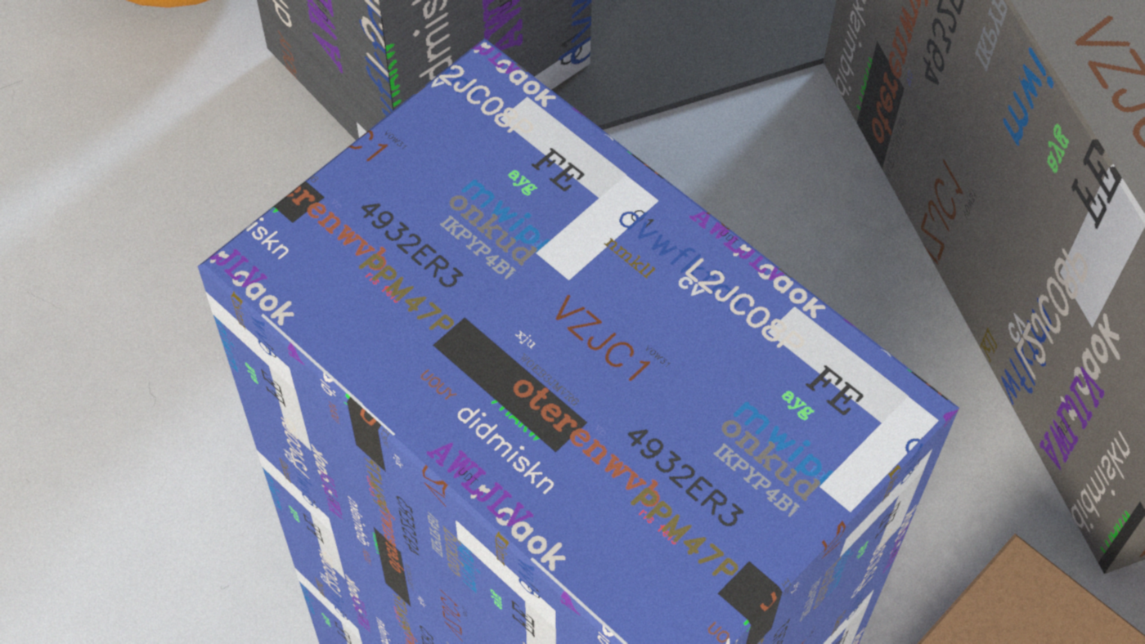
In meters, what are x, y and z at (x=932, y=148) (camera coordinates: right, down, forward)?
(0.095, -0.046, 0.475)

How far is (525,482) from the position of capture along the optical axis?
268 millimetres

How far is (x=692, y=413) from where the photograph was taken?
27.4 cm

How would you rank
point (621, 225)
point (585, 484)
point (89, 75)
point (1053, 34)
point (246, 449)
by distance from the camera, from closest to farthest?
point (585, 484) < point (621, 225) < point (1053, 34) < point (246, 449) < point (89, 75)

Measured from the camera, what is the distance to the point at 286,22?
501mm

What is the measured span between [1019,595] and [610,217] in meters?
0.173

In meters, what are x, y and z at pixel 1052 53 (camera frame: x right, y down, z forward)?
(0.107, -0.060, 0.402)

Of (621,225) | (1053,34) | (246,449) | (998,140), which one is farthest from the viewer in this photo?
(246,449)

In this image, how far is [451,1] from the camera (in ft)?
1.497

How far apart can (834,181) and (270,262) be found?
0.847 ft

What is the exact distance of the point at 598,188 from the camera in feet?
0.967

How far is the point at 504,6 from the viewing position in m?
0.475

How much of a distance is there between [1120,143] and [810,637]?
145 mm

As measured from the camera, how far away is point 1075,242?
1.357ft

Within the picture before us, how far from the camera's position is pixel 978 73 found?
43.5 centimetres

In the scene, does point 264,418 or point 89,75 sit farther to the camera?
point 89,75

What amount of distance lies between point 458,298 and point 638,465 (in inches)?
1.58

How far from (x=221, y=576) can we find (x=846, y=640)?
0.173 m

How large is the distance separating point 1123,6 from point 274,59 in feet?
0.805

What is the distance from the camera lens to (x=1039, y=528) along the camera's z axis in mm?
459

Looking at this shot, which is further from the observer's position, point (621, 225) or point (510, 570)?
point (621, 225)

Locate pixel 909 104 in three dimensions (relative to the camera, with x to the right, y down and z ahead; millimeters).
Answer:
(90, -58, 481)

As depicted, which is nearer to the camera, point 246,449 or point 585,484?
point 585,484
